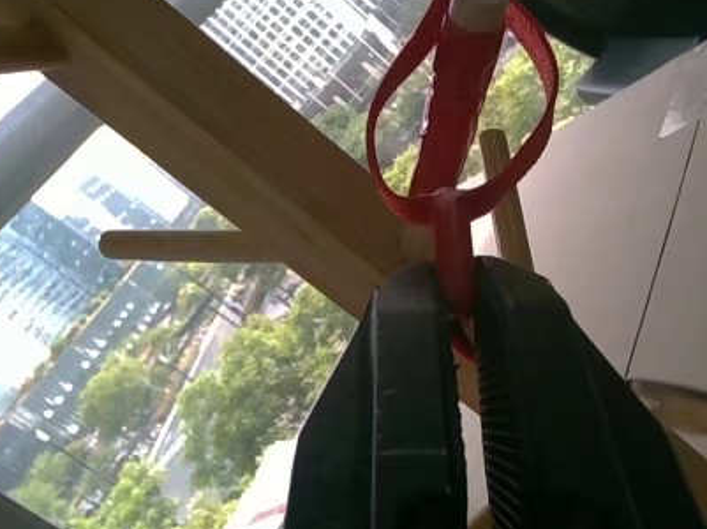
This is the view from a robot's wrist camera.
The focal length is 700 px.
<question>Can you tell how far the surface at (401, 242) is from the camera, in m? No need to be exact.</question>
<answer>0.16 m.</answer>
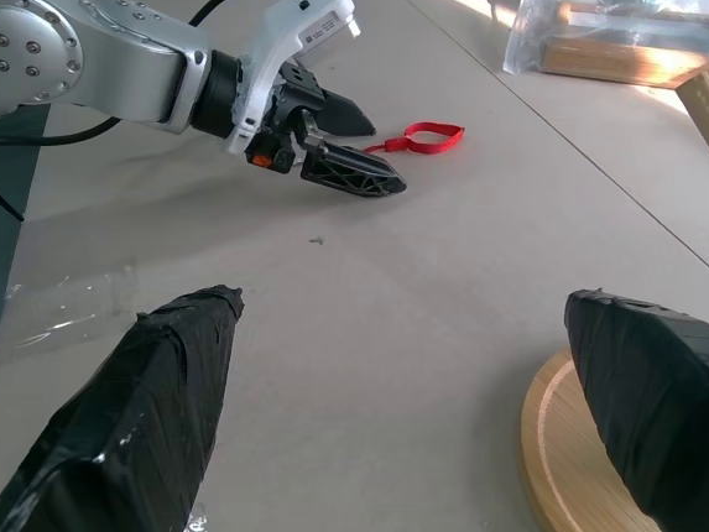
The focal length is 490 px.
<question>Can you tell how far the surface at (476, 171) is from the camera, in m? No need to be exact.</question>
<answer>0.34 m.</answer>
